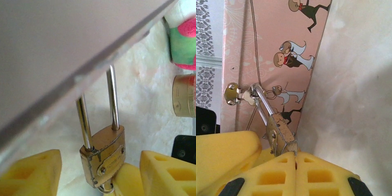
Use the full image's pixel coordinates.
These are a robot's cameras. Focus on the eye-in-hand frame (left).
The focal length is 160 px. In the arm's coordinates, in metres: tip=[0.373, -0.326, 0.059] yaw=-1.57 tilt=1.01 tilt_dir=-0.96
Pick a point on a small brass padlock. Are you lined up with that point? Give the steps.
Small brass padlock: pixel (104, 155)
Spot straight below the gripper: (100, 157)
Error right in the image ≈ 0.002 m
Error up in the image ≈ 0.001 m
Image right, in the arm's axes = (cos(yaw), sin(yaw)) = (cos(-1.57), sin(-1.57)) = (0.001, -1.000)
Image up, in the arm's axes = (-sin(yaw), cos(yaw)) = (1.000, 0.001)
Move = error right × image right + error up × image up = 0.002 × (0.001, -1.000) + 0.001 × (1.000, 0.001) = (0.001, -0.002) m
New position = tip + move = (0.373, -0.326) + (0.001, -0.002) = (0.374, -0.328) m
Length of the move = √(0.001² + (-0.002)²) = 0.002 m
Lined up (within 0.02 m)? 0.002 < 0.02, so yes
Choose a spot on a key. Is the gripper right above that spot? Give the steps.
Key: pixel (106, 188)
Spot straight below the gripper: (100, 157)
Error right in the image ≈ 0.015 m
Error up in the image ≈ -0.026 m
Image right, in the arm's axes = (cos(yaw), sin(yaw)) = (cos(-1.57), sin(-1.57)) = (0.001, -1.000)
Image up, in the arm's axes = (-sin(yaw), cos(yaw)) = (1.000, 0.001)
Move = error right × image right + error up × image up = 0.015 × (0.001, -1.000) + (-0.026) × (1.000, 0.001) = (-0.026, -0.015) m
New position = tip + move = (0.373, -0.326) + (-0.026, -0.015) = (0.347, -0.341) m
Length of the move = √((-0.026)² + (-0.015)²) = 0.030 m
Lined up (within 0.02 m)? 0.030 ≥ 0.02, so no
